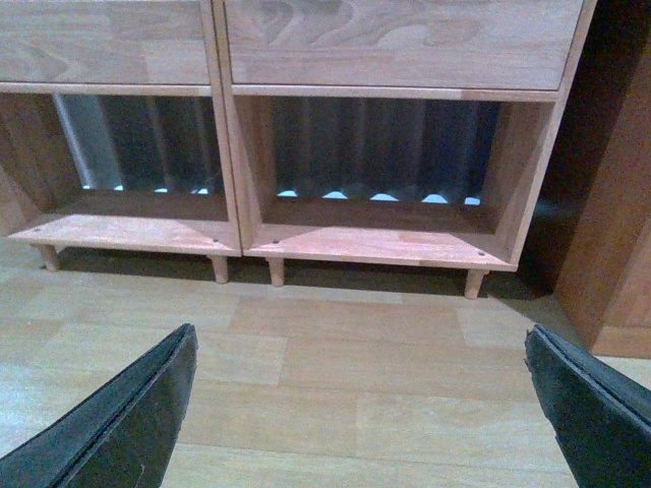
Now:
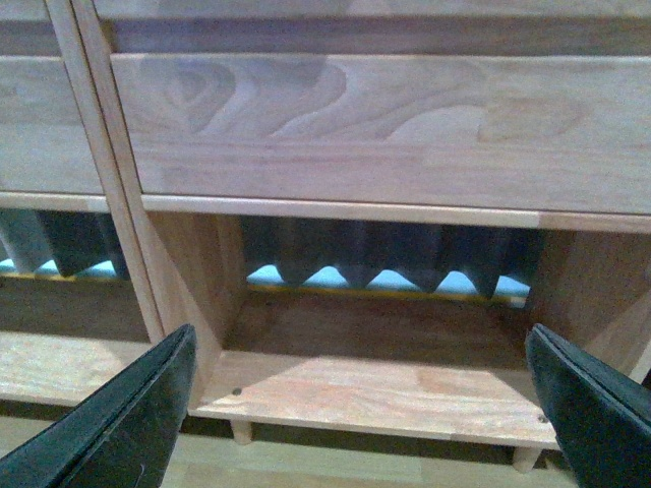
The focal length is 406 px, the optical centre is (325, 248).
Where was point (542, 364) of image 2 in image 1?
on the gripper
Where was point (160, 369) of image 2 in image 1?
on the gripper
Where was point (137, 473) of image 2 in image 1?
on the gripper
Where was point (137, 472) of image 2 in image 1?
on the gripper
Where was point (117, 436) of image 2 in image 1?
on the gripper
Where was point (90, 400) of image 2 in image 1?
on the gripper
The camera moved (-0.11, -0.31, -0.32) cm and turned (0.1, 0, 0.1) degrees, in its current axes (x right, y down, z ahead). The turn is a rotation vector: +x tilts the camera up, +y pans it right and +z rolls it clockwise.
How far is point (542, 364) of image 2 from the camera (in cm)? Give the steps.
Match in image 1: it moves with the camera, so can't triangulate
Estimated depth ~ 9.5 cm
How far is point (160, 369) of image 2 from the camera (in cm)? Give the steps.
Match in image 1: it moves with the camera, so can't triangulate
Estimated depth ~ 8.1 cm
